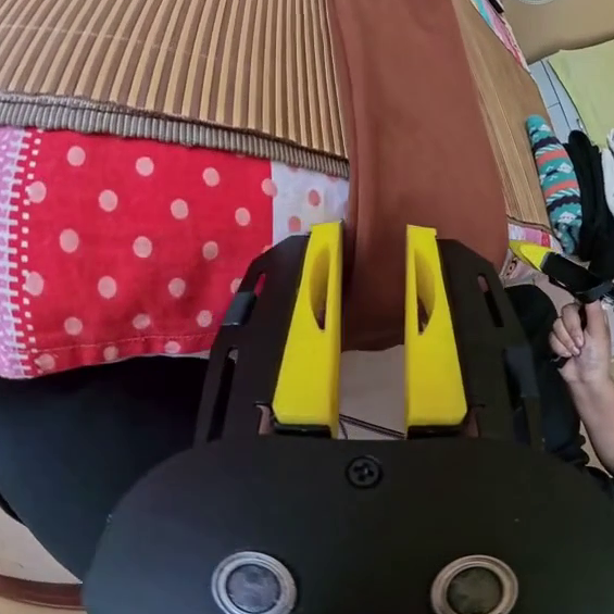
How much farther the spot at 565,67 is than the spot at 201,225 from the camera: 100.1 cm.
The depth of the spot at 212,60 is 12.4 cm.
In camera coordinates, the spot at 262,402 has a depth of 7.4 cm.
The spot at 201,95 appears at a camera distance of 12.4 cm.
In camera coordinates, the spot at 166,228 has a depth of 12.7 cm.
